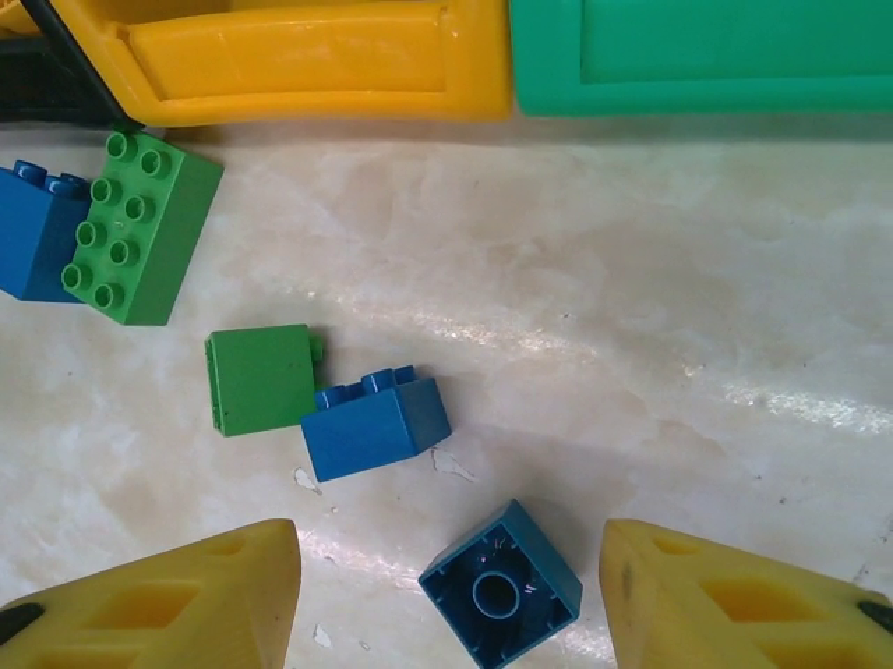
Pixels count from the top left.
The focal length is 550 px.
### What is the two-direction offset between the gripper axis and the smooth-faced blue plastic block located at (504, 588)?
To line the gripper up with the smooth-faced blue plastic block located at (504, 588) in its own frame, it should move 1.6 cm to the right and 5.6 cm down.

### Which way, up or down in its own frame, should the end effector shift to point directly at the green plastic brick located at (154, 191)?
For pointing at the green plastic brick located at (154, 191), the required vertical shift in the end effector's frame is up.

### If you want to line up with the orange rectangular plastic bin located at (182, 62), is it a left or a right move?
Left, as far as I can tell.

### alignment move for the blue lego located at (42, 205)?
Approximately 13.6 cm to the left and 3.4 cm up.

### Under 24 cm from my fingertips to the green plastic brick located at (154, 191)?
yes

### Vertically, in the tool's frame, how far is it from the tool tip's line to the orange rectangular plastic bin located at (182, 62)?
Shift 7.6 cm up to line up.

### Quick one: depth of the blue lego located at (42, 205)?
Roughly 18.2 cm from the viewpoint.

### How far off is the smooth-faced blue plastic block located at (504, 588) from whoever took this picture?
Approximately 15.3 cm.

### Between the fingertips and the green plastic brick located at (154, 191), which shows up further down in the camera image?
The fingertips are further down in the camera image.

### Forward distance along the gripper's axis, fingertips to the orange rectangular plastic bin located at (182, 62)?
Roughly 10.1 cm.

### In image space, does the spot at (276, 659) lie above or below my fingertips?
The spot at (276, 659) appears below the fingertips in the 2D image.

